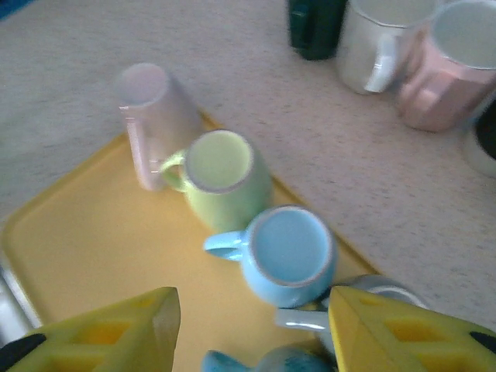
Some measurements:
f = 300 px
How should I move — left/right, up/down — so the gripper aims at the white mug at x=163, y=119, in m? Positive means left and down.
+0.082, -0.006
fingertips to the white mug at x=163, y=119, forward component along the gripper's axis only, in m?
0.210
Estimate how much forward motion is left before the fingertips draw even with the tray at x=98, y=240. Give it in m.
0.199
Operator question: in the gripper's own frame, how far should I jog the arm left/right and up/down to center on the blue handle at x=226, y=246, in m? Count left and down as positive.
+0.020, +0.073
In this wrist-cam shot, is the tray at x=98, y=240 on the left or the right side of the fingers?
left
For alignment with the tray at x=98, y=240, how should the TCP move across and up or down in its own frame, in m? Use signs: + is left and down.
+0.165, +0.122
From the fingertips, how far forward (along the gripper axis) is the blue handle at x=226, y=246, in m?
0.125
